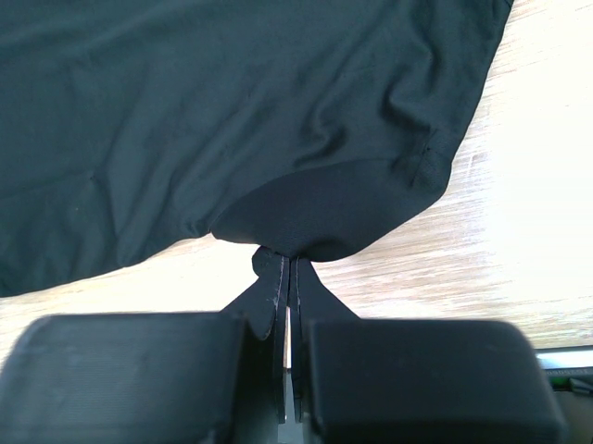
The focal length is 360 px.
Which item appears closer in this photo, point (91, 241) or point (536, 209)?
point (536, 209)

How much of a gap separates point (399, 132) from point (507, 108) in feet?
0.216

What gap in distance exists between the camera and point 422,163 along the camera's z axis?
233 mm

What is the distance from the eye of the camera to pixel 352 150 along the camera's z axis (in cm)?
25.1

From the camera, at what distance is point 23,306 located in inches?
15.20

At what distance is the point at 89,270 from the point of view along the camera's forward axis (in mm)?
347

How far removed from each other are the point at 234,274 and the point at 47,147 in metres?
0.236

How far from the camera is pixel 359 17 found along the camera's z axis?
0.247m

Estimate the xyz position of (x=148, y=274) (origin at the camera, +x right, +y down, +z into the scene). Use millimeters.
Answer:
(-134, 48, 326)

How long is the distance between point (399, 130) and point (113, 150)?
251 millimetres

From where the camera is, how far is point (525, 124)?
0.725ft

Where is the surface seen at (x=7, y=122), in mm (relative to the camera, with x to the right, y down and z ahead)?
(-301, -103, 373)

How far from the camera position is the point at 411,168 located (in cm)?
23.6

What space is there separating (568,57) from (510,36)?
0.114 feet

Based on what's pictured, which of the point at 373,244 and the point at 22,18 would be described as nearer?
the point at 373,244

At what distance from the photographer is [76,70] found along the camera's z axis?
337 mm

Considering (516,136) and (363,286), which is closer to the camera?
(516,136)
